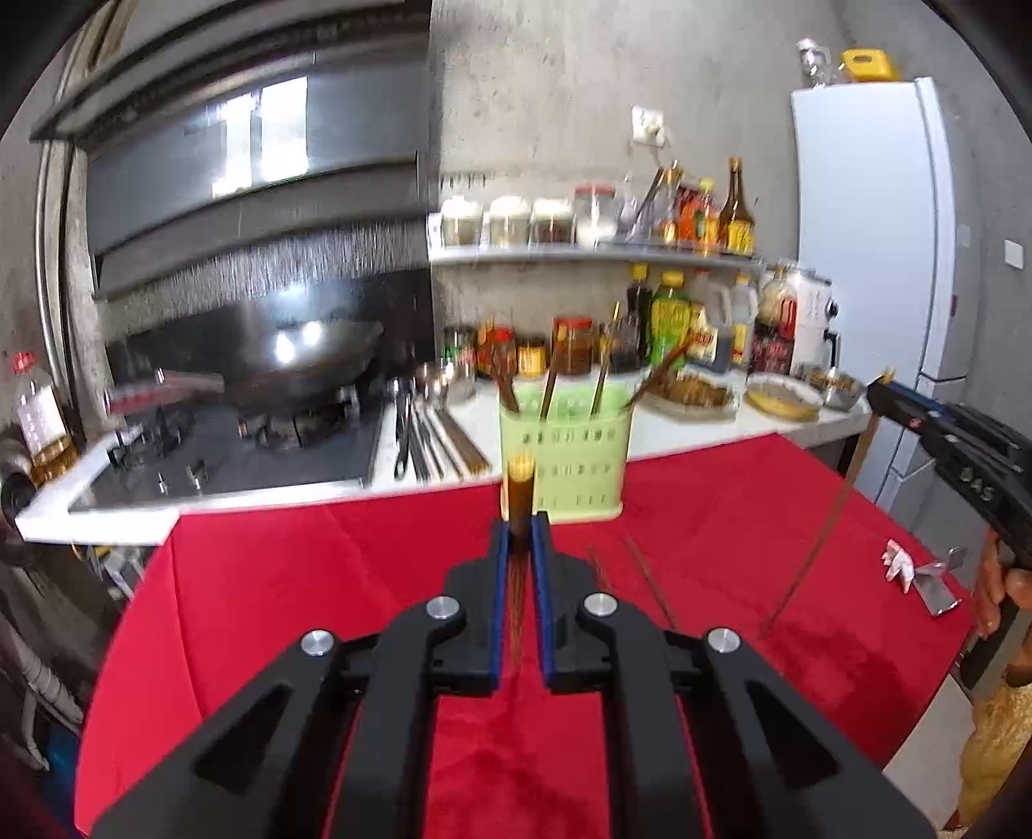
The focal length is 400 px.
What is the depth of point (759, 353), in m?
0.809
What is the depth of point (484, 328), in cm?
83.9
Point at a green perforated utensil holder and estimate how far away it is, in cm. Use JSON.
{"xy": [578, 450], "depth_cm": 40.2}
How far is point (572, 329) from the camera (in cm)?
82.0
